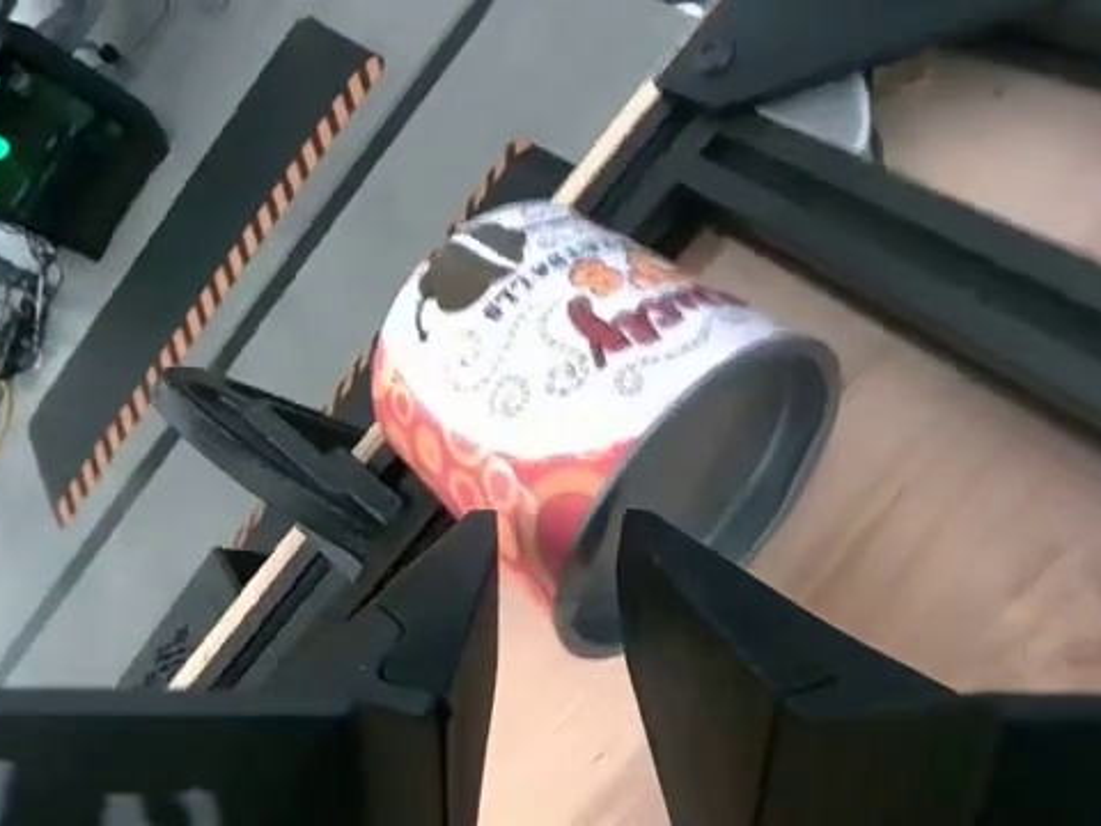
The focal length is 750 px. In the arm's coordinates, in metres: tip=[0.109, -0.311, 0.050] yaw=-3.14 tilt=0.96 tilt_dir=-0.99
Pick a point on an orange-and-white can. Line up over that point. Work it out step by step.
Orange-and-white can: at (583, 393)
Spot straight below the gripper: (564, 549)
Gap right in the image ≈ 0.011 m
Gap up in the image ≈ 0.018 m
Image right, in the arm's axes = (cos(yaw), sin(yaw)) = (cos(-3.14), sin(-3.14)) = (-1.000, -0.002)
Image up, in the arm's axes = (-sin(yaw), cos(yaw)) = (0.002, -1.000)
Move = gap right × image right + gap up × image up = 0.011 × (-1.000, -0.002) + 0.018 × (0.002, -1.000) = (-0.011, -0.018) m
Target = tip + move = (0.109, -0.311) + (-0.011, -0.018) = (0.098, -0.329) m
Length of the move = √((-0.011)² + (-0.018)²) = 0.021 m
Lined up already (within 0.02 m)? 0.021 ≥ 0.02, so no
